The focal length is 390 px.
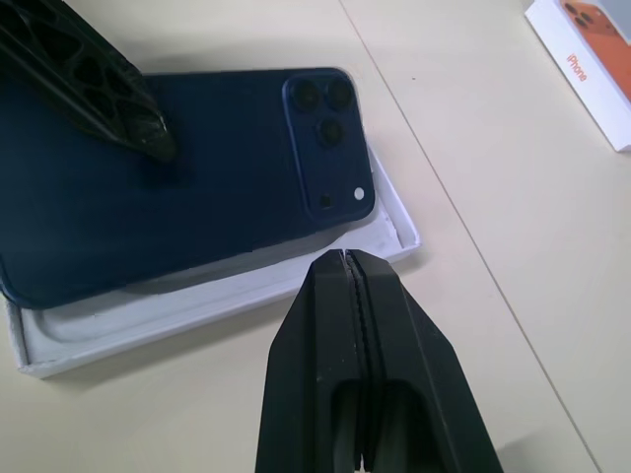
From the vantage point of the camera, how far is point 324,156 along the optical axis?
19.1cm

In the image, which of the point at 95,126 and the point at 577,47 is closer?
the point at 95,126

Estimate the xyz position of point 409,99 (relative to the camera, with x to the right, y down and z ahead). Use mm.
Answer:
(77, -106, 299)

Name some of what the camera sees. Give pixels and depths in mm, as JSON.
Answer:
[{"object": "white box", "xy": [212, 295], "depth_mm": 172}]

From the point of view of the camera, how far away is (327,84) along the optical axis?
0.626 ft

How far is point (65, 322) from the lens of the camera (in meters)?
0.149

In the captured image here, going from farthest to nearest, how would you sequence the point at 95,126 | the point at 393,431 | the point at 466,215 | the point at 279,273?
the point at 466,215 → the point at 279,273 → the point at 95,126 → the point at 393,431

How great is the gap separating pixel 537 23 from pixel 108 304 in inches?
18.95

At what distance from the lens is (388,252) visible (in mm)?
214

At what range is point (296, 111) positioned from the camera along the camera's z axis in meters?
0.181

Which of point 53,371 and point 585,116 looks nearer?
point 53,371

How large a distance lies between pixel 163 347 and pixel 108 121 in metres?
0.091

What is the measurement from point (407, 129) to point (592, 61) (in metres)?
0.232

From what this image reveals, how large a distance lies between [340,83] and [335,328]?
0.523 ft

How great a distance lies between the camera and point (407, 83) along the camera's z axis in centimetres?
30.7

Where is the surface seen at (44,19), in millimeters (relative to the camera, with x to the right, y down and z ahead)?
(-71, -58, 103)

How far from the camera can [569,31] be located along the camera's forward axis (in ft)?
1.247

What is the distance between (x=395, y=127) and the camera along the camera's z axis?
10.94 inches
